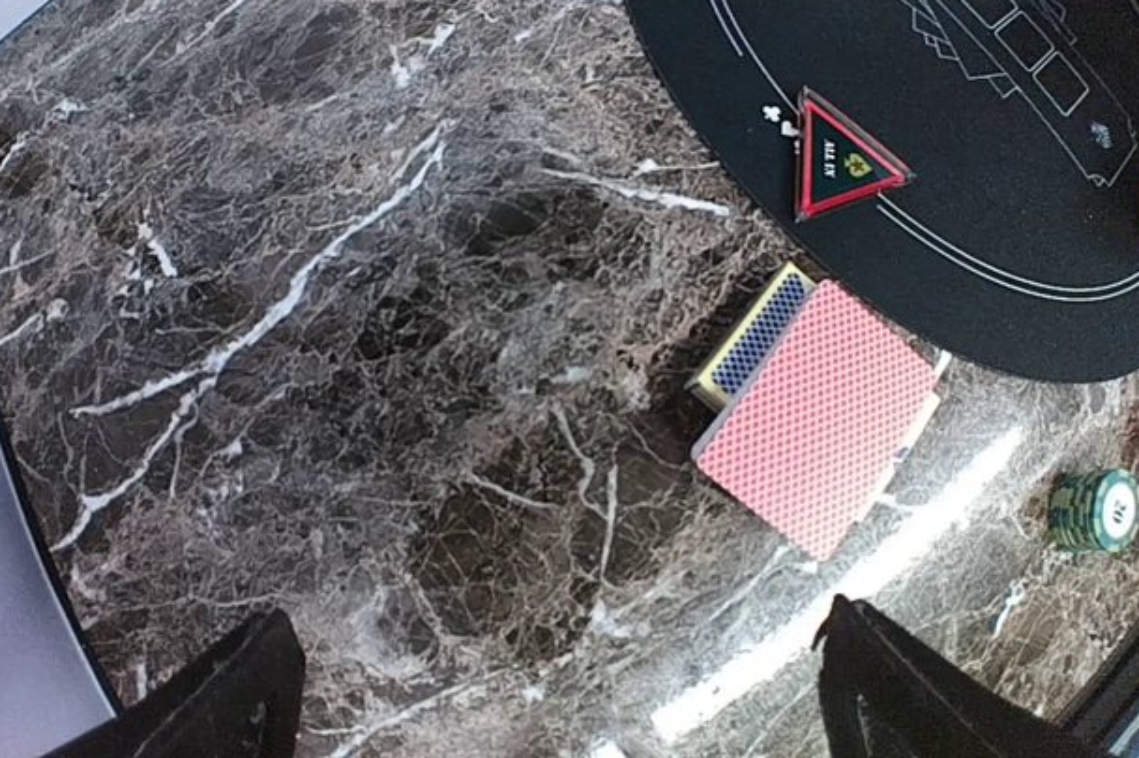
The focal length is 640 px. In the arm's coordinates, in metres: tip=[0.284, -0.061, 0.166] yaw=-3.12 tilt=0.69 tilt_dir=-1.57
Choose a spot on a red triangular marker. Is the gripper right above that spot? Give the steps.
Red triangular marker: at (847, 167)
Where the gripper would land: (552, 553)
Offset right in the image ≈ 0.141 m
Offset up in the image ≈ 0.165 m
Image right, in the arm's axes = (cos(yaw), sin(yaw)) = (cos(-3.12), sin(-3.12)) = (-1.000, -0.022)
Image up, in the arm's axes = (-sin(yaw), cos(yaw)) = (0.022, -1.000)
Move = offset right × image right + offset up × image up = 0.141 × (-1.000, -0.022) + 0.165 × (0.022, -1.000) = (-0.137, -0.168) m
Target = tip + move = (0.284, -0.061) + (-0.137, -0.168) = (0.147, -0.229) m
Length of the move = √((-0.137)² + (-0.168)²) = 0.217 m
Lined up (within 0.02 m)? 0.217 ≥ 0.02, so no
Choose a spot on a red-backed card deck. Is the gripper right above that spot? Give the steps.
Red-backed card deck: at (806, 444)
Where the gripper would land: (552, 553)
Offset right in the image ≈ 0.092 m
Offset up in the image ≈ 0.038 m
Image right, in the arm's axes = (cos(yaw), sin(yaw)) = (cos(-3.12), sin(-3.12)) = (-1.000, -0.022)
Image up, in the arm's axes = (-sin(yaw), cos(yaw)) = (0.022, -1.000)
Move = offset right × image right + offset up × image up = 0.092 × (-1.000, -0.022) + 0.038 × (0.022, -1.000) = (-0.091, -0.040) m
Target = tip + move = (0.284, -0.061) + (-0.091, -0.040) = (0.193, -0.101) m
Length of the move = √((-0.091)² + (-0.040)²) = 0.099 m
Lined up (within 0.02 m)? 0.099 ≥ 0.02, so no
